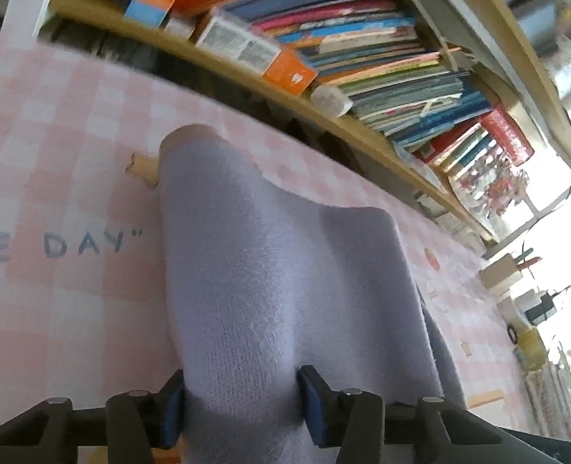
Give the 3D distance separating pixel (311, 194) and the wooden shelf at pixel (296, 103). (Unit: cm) About 13.3 centimeters.
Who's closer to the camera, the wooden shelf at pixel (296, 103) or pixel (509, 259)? The wooden shelf at pixel (296, 103).
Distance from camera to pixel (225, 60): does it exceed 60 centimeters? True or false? False.
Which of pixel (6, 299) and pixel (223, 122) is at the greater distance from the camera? Pixel (223, 122).
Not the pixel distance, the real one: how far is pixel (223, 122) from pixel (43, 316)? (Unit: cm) About 27.4 centimeters.
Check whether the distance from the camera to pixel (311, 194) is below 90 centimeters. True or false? True.
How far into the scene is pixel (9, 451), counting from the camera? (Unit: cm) About 5.2 centimeters.
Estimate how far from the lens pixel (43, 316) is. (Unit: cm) About 14.3 centimeters.
